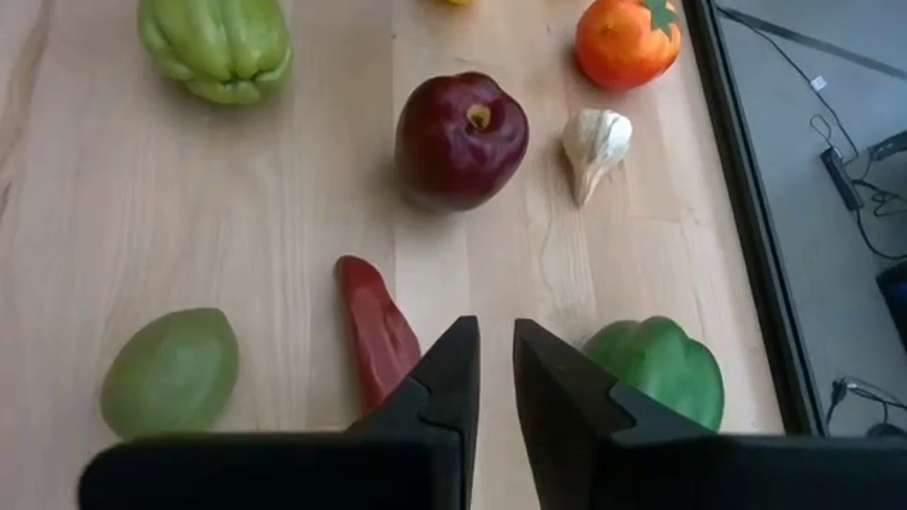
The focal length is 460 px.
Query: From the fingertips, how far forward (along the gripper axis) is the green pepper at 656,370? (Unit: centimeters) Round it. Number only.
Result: 11
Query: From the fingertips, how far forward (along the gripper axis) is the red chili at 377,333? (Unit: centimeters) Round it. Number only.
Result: 11
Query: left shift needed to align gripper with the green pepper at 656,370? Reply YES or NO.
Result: NO
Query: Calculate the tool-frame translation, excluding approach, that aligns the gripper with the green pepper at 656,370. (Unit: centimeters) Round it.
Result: right 9, down 8
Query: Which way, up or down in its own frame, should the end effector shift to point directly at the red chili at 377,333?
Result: down
